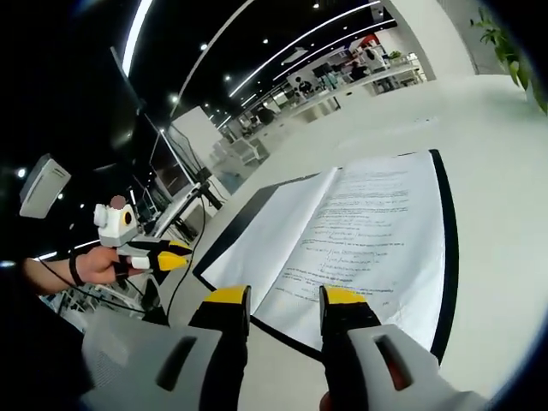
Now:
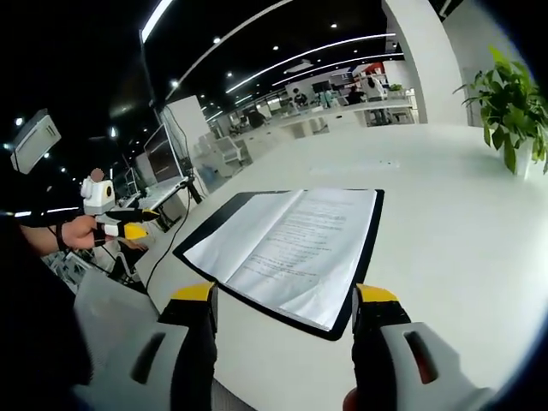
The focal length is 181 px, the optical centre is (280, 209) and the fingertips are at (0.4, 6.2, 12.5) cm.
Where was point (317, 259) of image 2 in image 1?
[386, 261]
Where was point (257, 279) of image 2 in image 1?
[299, 307]
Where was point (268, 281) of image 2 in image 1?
[316, 308]
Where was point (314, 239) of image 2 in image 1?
[373, 231]
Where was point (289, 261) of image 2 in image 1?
[344, 272]
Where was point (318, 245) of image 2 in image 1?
[382, 239]
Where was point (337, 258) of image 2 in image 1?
[418, 253]
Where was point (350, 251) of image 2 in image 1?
[432, 239]
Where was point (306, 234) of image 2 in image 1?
[360, 225]
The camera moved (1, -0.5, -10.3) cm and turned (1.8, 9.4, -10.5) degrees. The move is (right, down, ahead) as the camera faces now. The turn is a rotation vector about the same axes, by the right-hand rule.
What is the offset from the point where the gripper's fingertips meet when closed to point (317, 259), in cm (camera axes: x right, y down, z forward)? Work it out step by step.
Match in image 1: (386, 261)
Lens distortion: too large to triangulate
Depth by eye ~ 25.6 cm
Right of the camera ~ 5.4 cm
Down from the camera ~ 7.3 cm
From the fingertips = (right, down, depth) - fingertips = (5.4, 7.3, 25.6) - (0.4, 6.2, 12.5) = (5.0, 1.1, 13.1) cm
Is that point where the fingertips would close? no
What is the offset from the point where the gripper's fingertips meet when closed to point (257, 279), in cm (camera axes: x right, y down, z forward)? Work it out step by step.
Match in image 1: (299, 307)
Lens distortion: too large to triangulate
Depth by eye ~ 26.1 cm
Right of the camera ~ -3.6 cm
Down from the camera ~ 10.7 cm
From the fingertips = (right, down, depth) - fingertips = (-3.6, 10.7, 26.1) - (0.4, 6.2, 12.5) = (-4.0, 4.5, 13.6) cm
Is that point where the fingertips would close? no
